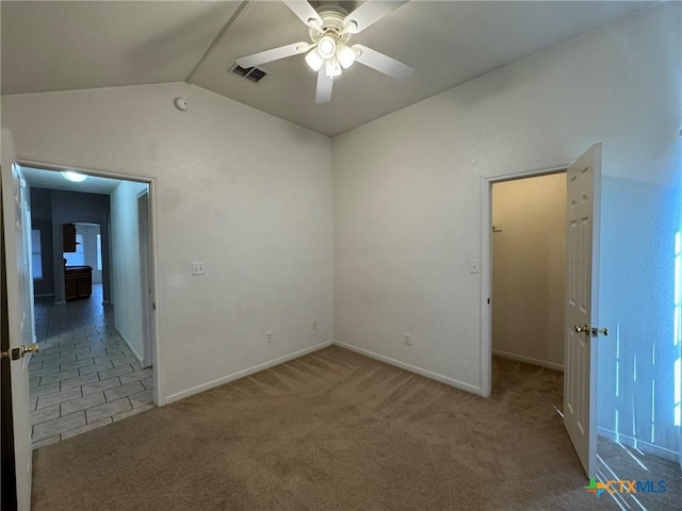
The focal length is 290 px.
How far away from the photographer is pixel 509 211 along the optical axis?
3580mm

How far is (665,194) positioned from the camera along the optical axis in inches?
74.4

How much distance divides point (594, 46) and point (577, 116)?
482 mm

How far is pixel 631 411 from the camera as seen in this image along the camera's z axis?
79.9 inches

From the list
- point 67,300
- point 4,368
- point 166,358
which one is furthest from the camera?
point 67,300

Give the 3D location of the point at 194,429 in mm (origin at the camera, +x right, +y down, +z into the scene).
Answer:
(-1147, 1363, 2248)

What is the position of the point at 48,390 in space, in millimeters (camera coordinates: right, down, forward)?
(-2945, 1357, 2893)

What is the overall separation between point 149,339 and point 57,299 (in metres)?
6.53

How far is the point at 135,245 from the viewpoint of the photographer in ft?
12.1

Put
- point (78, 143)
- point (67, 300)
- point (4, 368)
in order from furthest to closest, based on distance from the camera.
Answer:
point (67, 300) > point (78, 143) > point (4, 368)

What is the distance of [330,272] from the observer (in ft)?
13.5

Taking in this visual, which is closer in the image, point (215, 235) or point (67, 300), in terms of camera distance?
point (215, 235)

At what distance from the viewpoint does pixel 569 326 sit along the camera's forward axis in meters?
2.17

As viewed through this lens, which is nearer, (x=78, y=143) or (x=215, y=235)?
(x=78, y=143)

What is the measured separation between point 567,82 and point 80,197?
32.1ft

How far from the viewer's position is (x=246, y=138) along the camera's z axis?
3.13 m

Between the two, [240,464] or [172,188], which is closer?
[240,464]

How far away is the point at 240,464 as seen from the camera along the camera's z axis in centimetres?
188

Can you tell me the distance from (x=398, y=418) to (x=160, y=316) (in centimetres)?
225

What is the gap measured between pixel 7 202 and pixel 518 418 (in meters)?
3.55

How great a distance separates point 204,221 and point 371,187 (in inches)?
76.8

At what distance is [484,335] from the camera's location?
2.69 metres

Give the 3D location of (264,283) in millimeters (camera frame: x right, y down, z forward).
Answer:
(-887, 329, 3344)
